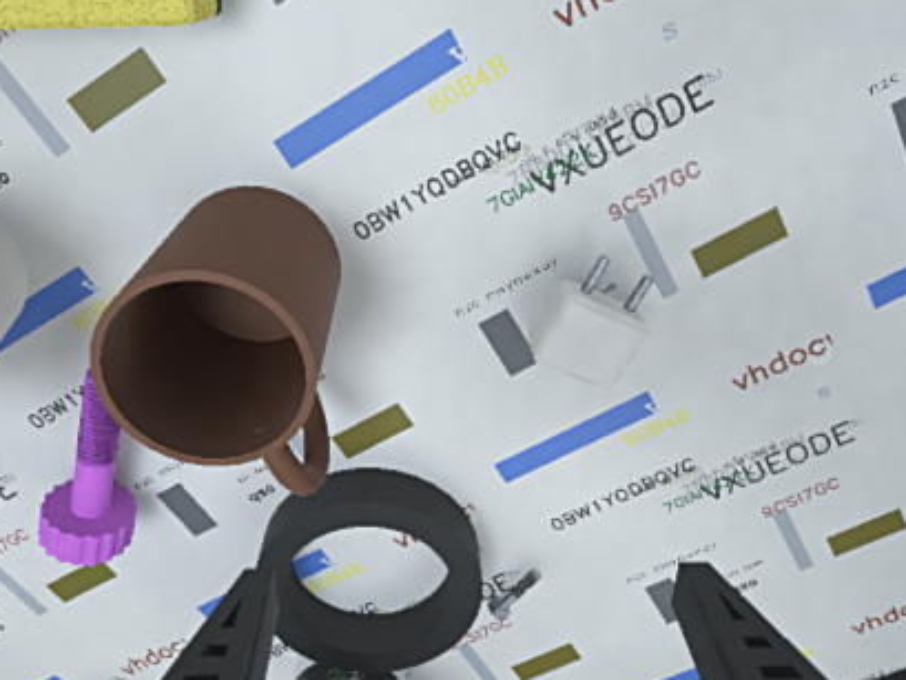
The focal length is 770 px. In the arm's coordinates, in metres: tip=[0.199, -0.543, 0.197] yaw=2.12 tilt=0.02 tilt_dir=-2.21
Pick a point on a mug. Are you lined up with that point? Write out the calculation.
Mug: at (222, 344)
Going straight down, the gripper lands at: (442, 245)
Offset right in the image ~ -0.086 m
Offset up in the image ~ -0.034 m
Image right, in the arm's axes = (cos(yaw), sin(yaw)) = (cos(2.12), sin(2.12)) = (-0.522, 0.853)
Image up, in the arm's axes = (-sin(yaw), cos(yaw)) = (-0.853, -0.522)
Move = offset right * image right + offset up * image up = -0.086 * (-0.522, 0.853) + (-0.034) * (-0.853, -0.522) = (0.074, -0.056) m
Target = tip + move = (0.199, -0.543) + (0.074, -0.056) = (0.273, -0.599) m
Length of the move = sqrt(0.074**2 + (-0.056)**2) = 0.093 m
Lined up (within 0.02 m)? 0.093 >= 0.02, so no
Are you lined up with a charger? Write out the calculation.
Charger: at (590, 328)
Going straight down, the gripper lands at: (442, 245)
Offset right in the image ~ 0.054 m
Offset up in the image ~ -0.026 m
Image right, in the arm's axes = (cos(yaw), sin(yaw)) = (cos(2.12), sin(2.12)) = (-0.522, 0.853)
Image up, in the arm's axes = (-sin(yaw), cos(yaw)) = (-0.853, -0.522)
Move = offset right * image right + offset up * image up = 0.054 * (-0.522, 0.853) + (-0.026) * (-0.853, -0.522) = (-0.006, 0.060) m
Target = tip + move = (0.199, -0.543) + (-0.006, 0.060) = (0.193, -0.483) m
Length of the move = sqrt((-0.006)**2 + 0.060**2) = 0.060 m
Lined up (within 0.02 m)? 0.060 >= 0.02, so no
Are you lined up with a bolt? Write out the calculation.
Bolt: at (91, 508)
Going straight down, the gripper lands at: (442, 245)
Offset right in the image ~ -0.147 m
Offset up in the image ~ -0.102 m
Image right, in the arm's axes = (cos(yaw), sin(yaw)) = (cos(2.12), sin(2.12)) = (-0.522, 0.853)
Image up, in the arm's axes = (-sin(yaw), cos(yaw)) = (-0.853, -0.522)
Move = offset right * image right + offset up * image up = -0.147 * (-0.522, 0.853) + (-0.102) * (-0.853, -0.522) = (0.164, -0.072) m
Target = tip + move = (0.199, -0.543) + (0.164, -0.072) = (0.363, -0.615) m
Length of the move = sqrt(0.164**2 + (-0.072)**2) = 0.179 m
Lined up (within 0.02 m)? 0.179 >= 0.02, so no
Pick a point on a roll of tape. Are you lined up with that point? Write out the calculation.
Roll of tape: at (375, 632)
Going straight down, the gripper lands at: (442, 245)
Offset right in the image ~ -0.034 m
Offset up in the image ~ -0.193 m
Image right, in the arm's axes = (cos(yaw), sin(yaw)) = (cos(2.12), sin(2.12)) = (-0.522, 0.853)
Image up, in the arm's axes = (-sin(yaw), cos(yaw)) = (-0.853, -0.522)
Move = offset right * image right + offset up * image up = -0.034 * (-0.522, 0.853) + (-0.193) * (-0.853, -0.522) = (0.182, 0.072) m
Target = tip + move = (0.199, -0.543) + (0.182, 0.072) = (0.381, -0.471) m
Length of the move = sqrt(0.182**2 + 0.072**2) = 0.196 m
Lined up (within 0.02 m)? 0.196 >= 0.02, so no
